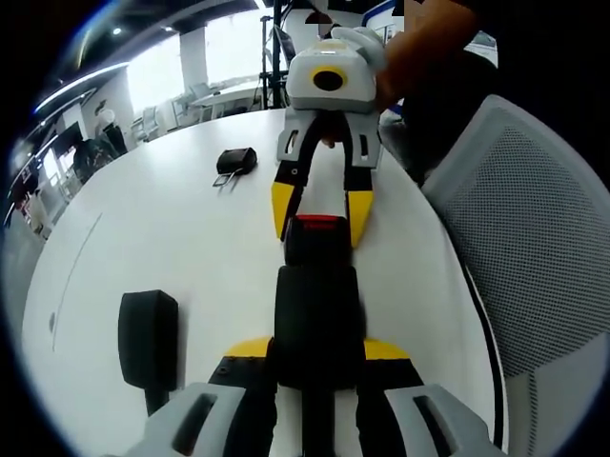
The depth of pixel x=485, y=213 is 15.7 centimeters.
From the viewpoint of this photo, pixel x=163, y=250 is 17.1 centimeters away.
Along the camera's viewing axis, pixel x=172, y=304 is 12.0 centimeters out.
In terms of distance to the camera, between pixel x=177, y=227 and pixel x=456, y=288 the larger belongs to pixel x=177, y=227.
In this photo, of pixel x=398, y=272 and pixel x=289, y=327, the one closer to the camera is pixel x=289, y=327.
Taking depth into account, pixel x=163, y=250 and pixel x=177, y=227 are 3.5 centimeters apart.
